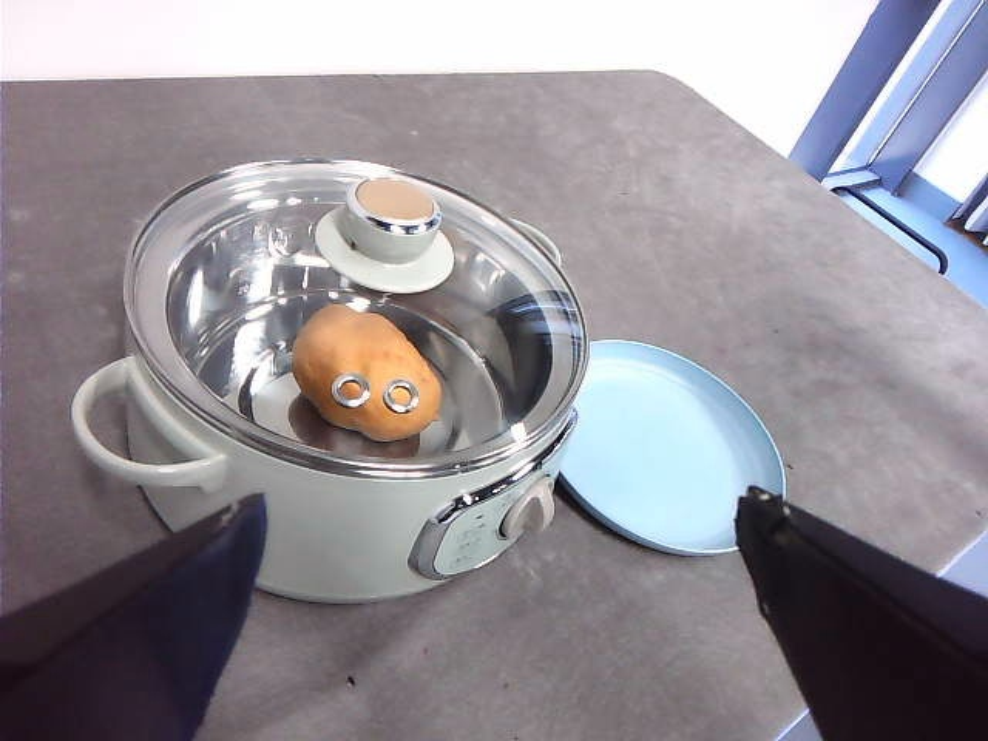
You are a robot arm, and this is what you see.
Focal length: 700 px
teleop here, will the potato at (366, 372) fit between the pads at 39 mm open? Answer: no
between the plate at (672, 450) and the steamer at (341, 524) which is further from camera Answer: plate
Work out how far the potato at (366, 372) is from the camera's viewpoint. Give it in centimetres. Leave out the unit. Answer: 38.4
